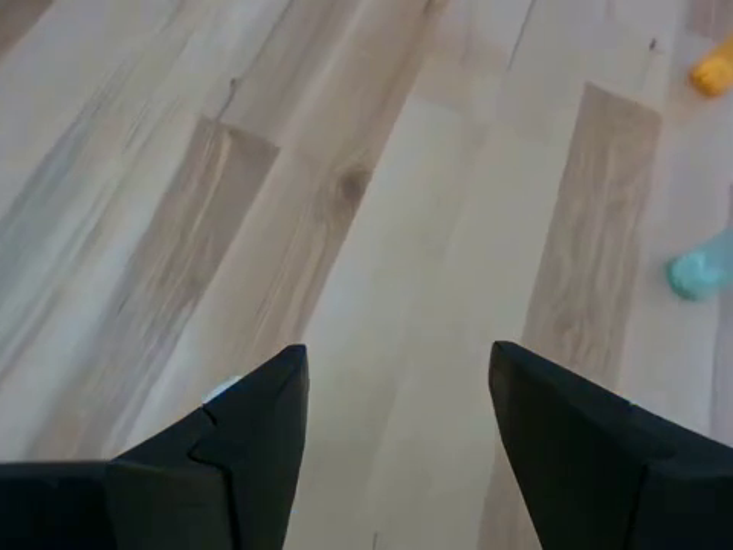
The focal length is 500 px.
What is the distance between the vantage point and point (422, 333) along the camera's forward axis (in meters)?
0.211

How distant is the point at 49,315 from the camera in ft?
0.609

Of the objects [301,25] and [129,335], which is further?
[301,25]

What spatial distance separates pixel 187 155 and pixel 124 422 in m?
0.116

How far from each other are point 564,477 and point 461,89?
22.4cm

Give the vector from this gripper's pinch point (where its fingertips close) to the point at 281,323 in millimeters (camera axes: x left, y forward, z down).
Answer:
(42, 92, 0)

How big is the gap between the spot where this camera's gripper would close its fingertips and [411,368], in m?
0.098

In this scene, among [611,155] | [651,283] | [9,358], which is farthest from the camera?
[611,155]

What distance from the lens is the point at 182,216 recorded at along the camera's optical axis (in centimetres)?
20.9

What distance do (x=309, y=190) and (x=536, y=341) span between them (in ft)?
0.399

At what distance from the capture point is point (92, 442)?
0.174 m

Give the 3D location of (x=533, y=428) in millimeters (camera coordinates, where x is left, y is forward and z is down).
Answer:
(-29, 85, 26)

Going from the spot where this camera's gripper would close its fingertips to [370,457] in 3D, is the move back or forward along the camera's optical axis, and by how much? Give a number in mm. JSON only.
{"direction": "forward", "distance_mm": 81}

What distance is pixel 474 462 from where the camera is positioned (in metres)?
0.197

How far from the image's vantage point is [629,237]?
0.247 meters

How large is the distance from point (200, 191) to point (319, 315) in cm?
7.6

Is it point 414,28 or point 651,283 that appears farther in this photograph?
point 414,28

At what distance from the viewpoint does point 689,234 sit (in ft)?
0.833

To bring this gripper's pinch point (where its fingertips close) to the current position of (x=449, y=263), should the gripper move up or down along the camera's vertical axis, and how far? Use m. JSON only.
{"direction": "up", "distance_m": 0.025}

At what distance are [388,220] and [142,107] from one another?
0.405ft

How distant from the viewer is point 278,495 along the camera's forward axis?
0.260ft

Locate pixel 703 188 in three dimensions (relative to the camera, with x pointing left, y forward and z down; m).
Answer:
(-0.179, 0.266, -0.046)

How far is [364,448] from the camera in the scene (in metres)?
0.191

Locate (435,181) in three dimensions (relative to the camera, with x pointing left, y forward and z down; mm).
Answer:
(-33, 238, -45)

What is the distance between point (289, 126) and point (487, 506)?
0.609 feet

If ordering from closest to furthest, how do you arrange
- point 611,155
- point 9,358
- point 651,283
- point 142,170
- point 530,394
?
point 530,394
point 9,358
point 142,170
point 651,283
point 611,155

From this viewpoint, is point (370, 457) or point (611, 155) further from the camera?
point (611, 155)
